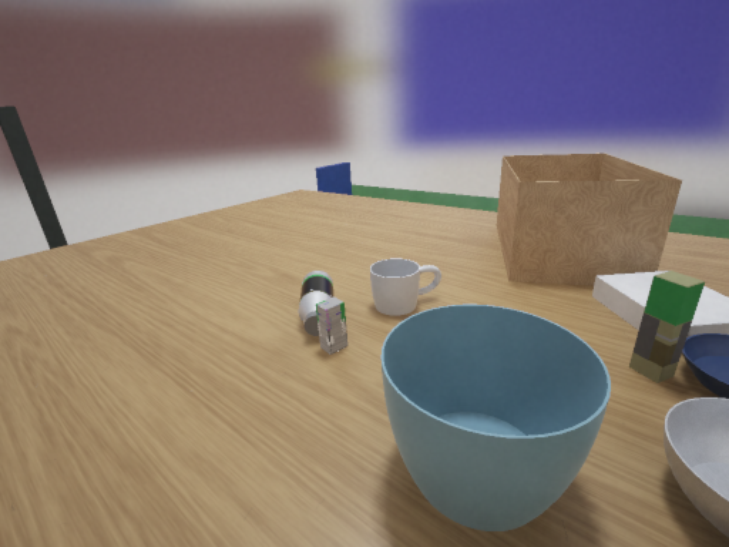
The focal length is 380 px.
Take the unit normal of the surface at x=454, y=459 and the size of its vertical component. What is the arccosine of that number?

about 86°

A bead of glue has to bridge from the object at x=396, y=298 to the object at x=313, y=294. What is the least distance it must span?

about 6 cm

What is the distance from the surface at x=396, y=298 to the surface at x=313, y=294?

about 11 cm

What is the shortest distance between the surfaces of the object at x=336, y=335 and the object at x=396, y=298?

about 8 cm

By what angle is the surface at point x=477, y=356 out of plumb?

about 10°

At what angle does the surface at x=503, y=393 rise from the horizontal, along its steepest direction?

about 73°

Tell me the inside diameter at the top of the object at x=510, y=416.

about 15 cm

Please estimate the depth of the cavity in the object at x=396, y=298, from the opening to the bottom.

about 6 cm

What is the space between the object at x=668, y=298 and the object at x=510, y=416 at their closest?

about 15 cm

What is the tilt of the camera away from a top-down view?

about 67°

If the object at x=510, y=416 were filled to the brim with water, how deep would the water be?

about 10 cm

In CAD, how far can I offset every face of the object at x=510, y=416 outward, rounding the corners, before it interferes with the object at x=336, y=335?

about 14 cm

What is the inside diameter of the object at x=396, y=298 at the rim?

about 7 cm

